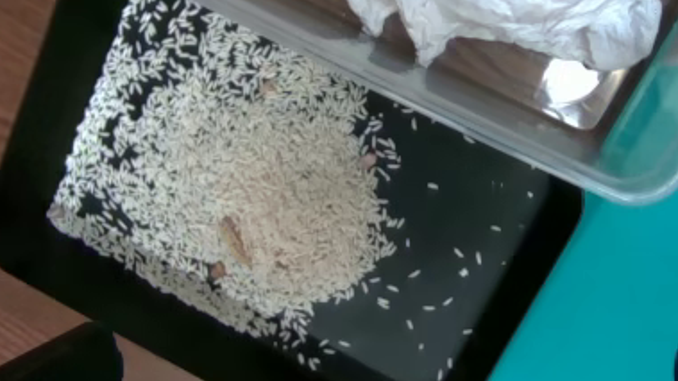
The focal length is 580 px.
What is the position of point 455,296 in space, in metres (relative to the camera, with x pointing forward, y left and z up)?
(0.316, -0.064, -0.057)

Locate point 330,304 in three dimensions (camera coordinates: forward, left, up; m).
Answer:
(0.334, 0.004, -0.064)

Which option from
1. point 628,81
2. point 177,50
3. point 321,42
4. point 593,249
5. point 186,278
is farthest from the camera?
point 186,278

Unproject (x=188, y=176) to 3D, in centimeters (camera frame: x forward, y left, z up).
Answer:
(33.7, 8.3, 0.9)

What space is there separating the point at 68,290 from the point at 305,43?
0.215 meters

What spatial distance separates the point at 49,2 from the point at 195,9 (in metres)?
0.090

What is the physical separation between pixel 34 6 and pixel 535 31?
27.9 cm

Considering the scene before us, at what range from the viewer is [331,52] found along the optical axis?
8.78 inches

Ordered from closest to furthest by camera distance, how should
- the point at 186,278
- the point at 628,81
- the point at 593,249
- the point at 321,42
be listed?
the point at 321,42, the point at 628,81, the point at 593,249, the point at 186,278

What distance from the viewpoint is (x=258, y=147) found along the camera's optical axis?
0.322 m

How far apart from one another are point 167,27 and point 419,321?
21.2 cm

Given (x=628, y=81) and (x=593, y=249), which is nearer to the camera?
(x=628, y=81)

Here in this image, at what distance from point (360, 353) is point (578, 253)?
0.134 metres

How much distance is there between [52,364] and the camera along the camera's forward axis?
84mm

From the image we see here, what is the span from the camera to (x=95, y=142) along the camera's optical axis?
1.138ft

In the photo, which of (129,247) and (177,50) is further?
(129,247)

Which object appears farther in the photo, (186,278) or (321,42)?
(186,278)

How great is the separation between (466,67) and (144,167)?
0.189 metres

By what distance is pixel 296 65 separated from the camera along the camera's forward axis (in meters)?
0.309

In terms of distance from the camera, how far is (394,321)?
32.7 cm

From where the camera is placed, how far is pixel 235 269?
34.3 centimetres

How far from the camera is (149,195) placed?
346 millimetres

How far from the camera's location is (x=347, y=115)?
308mm
